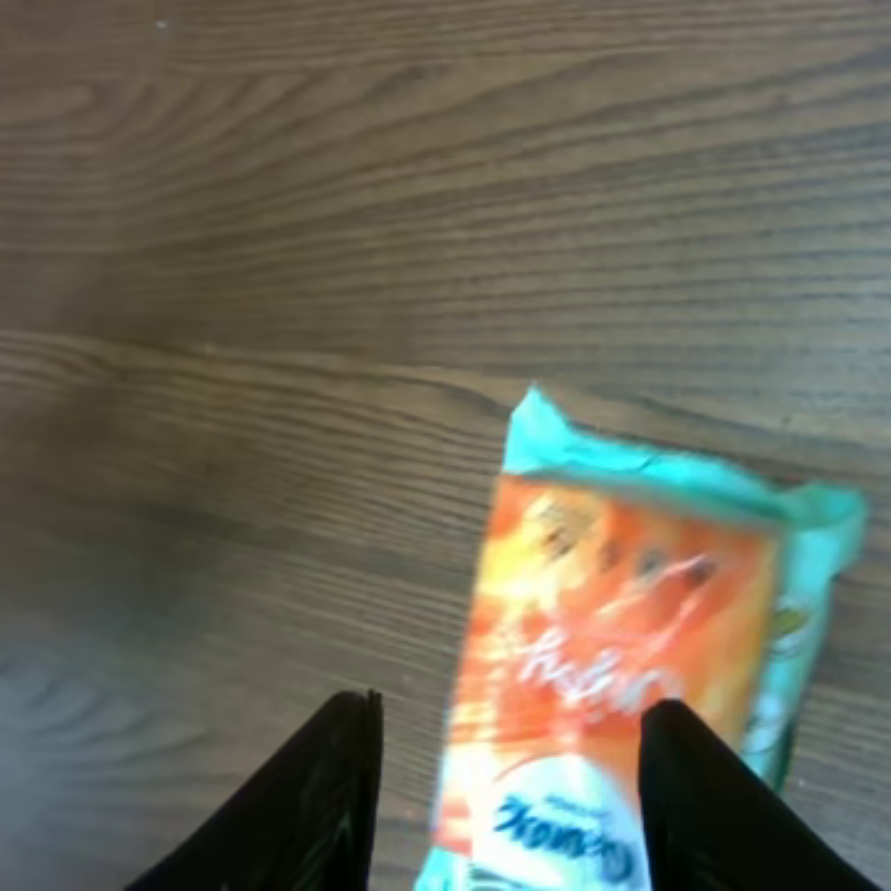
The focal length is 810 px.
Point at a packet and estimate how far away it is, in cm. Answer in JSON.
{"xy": [662, 565], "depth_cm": 13.7}
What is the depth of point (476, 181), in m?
0.305
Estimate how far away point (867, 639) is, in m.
0.245
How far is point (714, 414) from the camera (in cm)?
26.6
